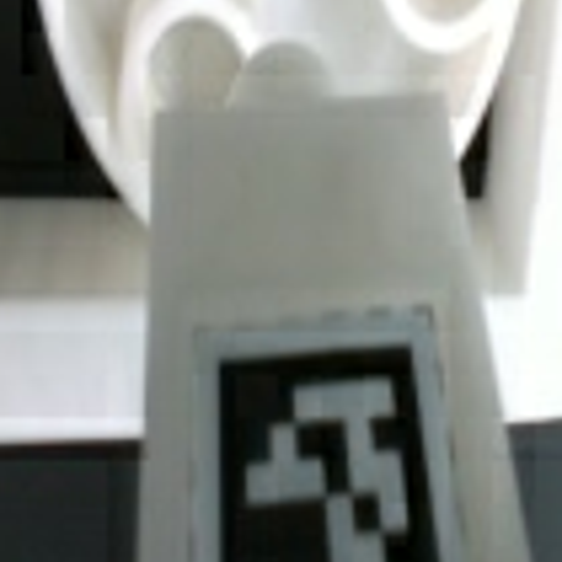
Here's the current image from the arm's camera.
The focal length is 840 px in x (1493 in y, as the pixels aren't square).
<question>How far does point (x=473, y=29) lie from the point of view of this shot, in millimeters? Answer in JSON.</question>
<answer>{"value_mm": 178}</answer>
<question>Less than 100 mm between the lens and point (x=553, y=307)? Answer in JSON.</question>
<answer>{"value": false}</answer>
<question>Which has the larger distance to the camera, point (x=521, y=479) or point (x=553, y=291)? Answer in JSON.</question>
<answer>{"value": "point (x=521, y=479)"}</answer>
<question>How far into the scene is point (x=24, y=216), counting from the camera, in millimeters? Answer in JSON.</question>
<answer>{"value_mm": 200}</answer>
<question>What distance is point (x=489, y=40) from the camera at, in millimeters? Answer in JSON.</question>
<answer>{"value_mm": 180}</answer>
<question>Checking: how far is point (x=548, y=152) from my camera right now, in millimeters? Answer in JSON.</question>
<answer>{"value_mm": 185}</answer>
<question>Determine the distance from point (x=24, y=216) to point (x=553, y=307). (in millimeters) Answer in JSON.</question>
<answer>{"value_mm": 125}</answer>
